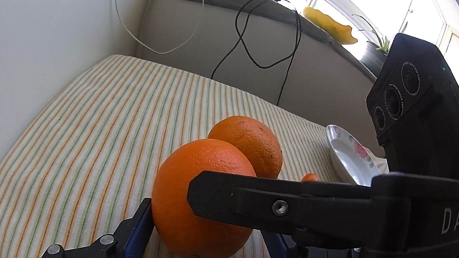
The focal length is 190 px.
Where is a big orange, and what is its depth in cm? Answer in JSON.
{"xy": [251, 136], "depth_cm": 14.9}
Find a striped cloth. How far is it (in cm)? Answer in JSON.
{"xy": [79, 172], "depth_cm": 13.0}
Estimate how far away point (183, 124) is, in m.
0.212
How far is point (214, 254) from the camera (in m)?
0.081
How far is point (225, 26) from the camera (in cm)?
39.4
